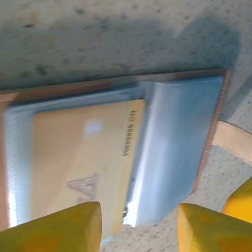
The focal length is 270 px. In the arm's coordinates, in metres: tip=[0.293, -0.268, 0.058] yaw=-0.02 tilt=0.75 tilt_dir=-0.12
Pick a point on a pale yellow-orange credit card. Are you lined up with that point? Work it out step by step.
Pale yellow-orange credit card: pixel (79, 153)
Spot straight below the gripper: (80, 164)
Gap right in the picture ≈ 0.001 m
Gap up in the picture ≈ 0.006 m
Picture right, in the arm's axes = (cos(yaw), sin(yaw)) = (cos(-0.02), sin(-0.02)) = (1.000, -0.020)
Picture up, in the arm's axes = (-sin(yaw), cos(yaw)) = (0.020, 1.000)
Move = gap right × picture right + gap up × picture up = 0.001 × (1.000, -0.020) + 0.006 × (0.020, 1.000) = (0.001, 0.006) m
New position = tip + move = (0.293, -0.268) + (0.001, 0.006) = (0.294, -0.262) m
Length of the move = √(0.001² + 0.006²) = 0.006 m
Lined up (within 0.02 m)? 0.006 < 0.02, so yes
